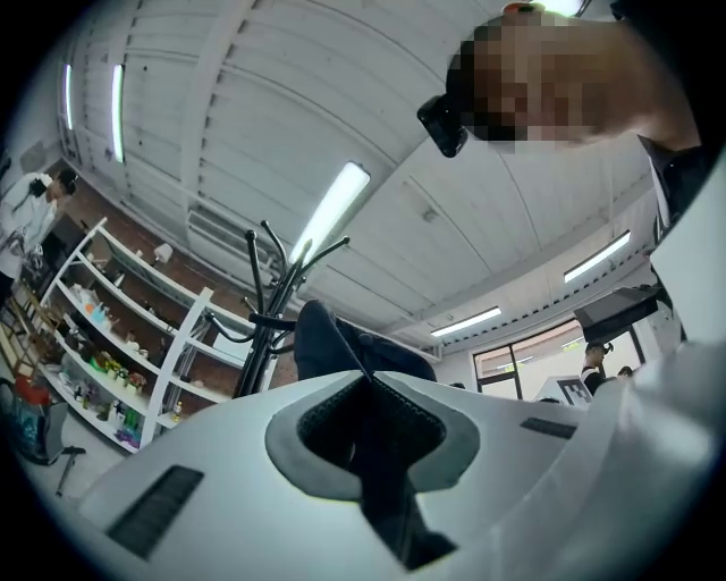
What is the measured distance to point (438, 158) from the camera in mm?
1150

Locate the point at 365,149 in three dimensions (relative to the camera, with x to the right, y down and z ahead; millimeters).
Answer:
(-3, -1141, 1182)

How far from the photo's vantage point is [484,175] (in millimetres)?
1166

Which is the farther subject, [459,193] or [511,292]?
[511,292]

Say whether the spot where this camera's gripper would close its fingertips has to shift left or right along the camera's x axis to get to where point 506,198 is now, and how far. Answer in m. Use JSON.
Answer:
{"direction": "right", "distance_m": 1.338}

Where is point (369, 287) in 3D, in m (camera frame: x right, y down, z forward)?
(0.048, -0.013, 2.629)

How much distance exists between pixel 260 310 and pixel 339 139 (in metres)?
1.486

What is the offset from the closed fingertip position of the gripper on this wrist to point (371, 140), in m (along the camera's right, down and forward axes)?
(0.035, -1.236, 1.009)

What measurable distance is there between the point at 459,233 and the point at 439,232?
0.749 ft

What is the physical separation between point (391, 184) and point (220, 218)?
2092 mm

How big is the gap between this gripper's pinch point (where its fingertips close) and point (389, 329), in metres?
3.480

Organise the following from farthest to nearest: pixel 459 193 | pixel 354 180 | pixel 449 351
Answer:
pixel 449 351
pixel 459 193
pixel 354 180

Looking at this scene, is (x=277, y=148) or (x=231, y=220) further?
(x=231, y=220)

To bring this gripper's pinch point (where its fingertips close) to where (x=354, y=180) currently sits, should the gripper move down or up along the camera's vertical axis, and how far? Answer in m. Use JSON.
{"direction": "up", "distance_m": 0.793}

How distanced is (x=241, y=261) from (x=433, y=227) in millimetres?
2386

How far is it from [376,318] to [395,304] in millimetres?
651

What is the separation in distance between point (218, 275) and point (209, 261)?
0.825 ft

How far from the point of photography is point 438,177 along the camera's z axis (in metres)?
1.278

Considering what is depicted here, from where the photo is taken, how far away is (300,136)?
1.113 meters

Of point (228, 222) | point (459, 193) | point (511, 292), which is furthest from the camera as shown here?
point (511, 292)

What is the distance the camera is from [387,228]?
1778 mm

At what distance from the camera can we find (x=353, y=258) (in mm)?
2177

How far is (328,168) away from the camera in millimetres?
1334

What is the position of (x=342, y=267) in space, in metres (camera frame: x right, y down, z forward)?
(-0.332, -0.293, 2.342)

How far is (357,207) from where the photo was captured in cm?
155.6

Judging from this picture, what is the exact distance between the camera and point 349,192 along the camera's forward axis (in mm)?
1136

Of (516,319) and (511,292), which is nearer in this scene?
(511,292)
